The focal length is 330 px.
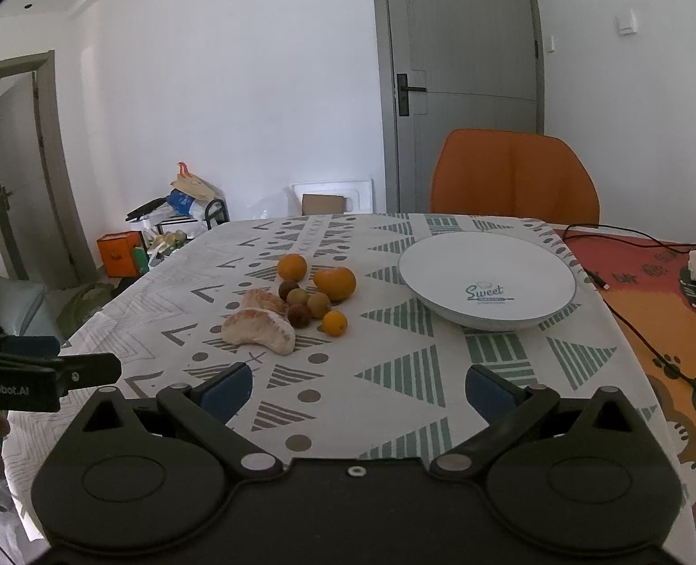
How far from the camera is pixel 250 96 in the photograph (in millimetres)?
1601

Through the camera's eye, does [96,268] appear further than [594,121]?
Yes

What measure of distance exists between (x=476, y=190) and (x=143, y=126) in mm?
2110

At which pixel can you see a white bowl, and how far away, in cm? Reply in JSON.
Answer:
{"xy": [437, 264], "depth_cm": 39.6}

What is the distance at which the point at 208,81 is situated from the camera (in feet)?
5.162

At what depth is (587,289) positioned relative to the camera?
325 millimetres

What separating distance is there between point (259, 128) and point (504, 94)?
4.378ft

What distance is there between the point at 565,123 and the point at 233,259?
151.7 cm

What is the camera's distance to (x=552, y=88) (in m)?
1.211

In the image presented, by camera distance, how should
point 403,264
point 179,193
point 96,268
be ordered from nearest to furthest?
point 403,264
point 179,193
point 96,268

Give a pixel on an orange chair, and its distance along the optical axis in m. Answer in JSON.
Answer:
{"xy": [513, 179], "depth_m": 0.775}

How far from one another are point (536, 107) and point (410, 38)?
0.745 metres

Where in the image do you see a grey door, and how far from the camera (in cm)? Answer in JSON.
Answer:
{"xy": [464, 103], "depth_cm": 144.7}

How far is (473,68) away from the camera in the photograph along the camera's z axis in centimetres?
134.5

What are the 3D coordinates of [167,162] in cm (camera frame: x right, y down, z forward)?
(-118.2, -78.2, 185.3)

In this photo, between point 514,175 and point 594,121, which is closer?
point 514,175

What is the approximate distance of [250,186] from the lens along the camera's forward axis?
1.864 m

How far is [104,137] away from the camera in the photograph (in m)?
1.803

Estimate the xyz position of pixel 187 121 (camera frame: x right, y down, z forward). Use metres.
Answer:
(-0.989, -0.986, 1.709)

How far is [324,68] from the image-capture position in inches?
58.23
